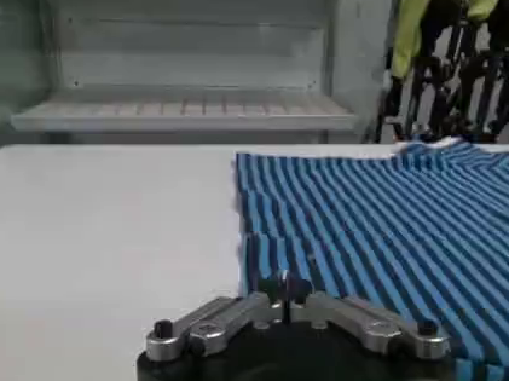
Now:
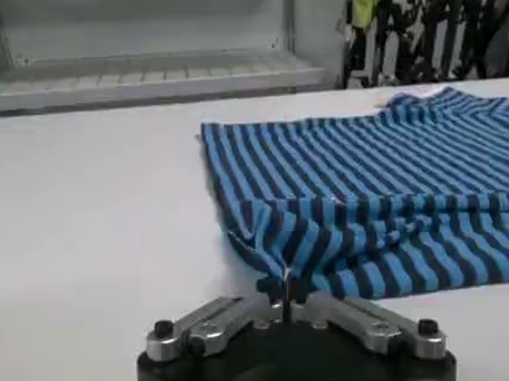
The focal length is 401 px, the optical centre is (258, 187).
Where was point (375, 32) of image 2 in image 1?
[412, 83]
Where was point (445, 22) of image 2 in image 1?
[483, 78]
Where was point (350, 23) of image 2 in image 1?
[388, 70]
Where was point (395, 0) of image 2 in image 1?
[434, 53]
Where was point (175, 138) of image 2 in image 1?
[214, 179]
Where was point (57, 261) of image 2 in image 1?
[101, 296]
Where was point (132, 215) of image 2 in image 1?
[171, 256]
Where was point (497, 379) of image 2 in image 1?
out of view
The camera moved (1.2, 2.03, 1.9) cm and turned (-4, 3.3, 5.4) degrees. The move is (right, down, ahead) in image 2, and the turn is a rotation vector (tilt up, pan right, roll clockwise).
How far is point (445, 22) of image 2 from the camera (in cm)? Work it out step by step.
Match in image 1: (483, 78)
Lens distortion: small
With the camera's turn undone = (483, 78) rotated by (4, -3.3, -5.4) degrees = (446, 31)
Parallax in y = 31 − 22 = 9 px, too small to triangulate
Depth ≈ 126.9 cm
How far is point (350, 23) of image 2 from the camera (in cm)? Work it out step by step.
Match in image 1: (388, 70)
Lens distortion: small
With the camera's turn undone = (388, 70) rotated by (4, -3.3, -5.4) degrees = (353, 30)
Parallax in y = 30 − 23 = 7 px, too small to triangulate
Depth ≈ 93.0 cm
